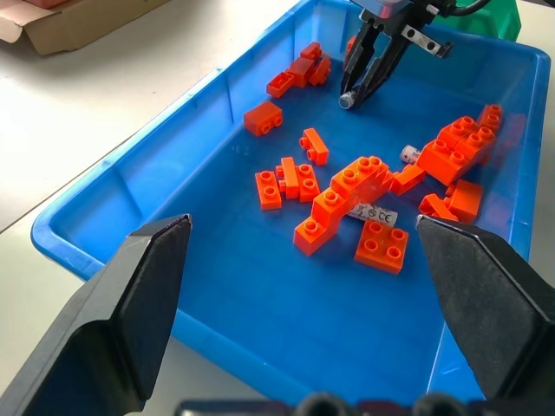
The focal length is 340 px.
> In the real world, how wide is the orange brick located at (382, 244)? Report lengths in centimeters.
2.9 centimeters wide.
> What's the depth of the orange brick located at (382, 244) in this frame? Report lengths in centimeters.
I'd estimate 22.7 centimeters.
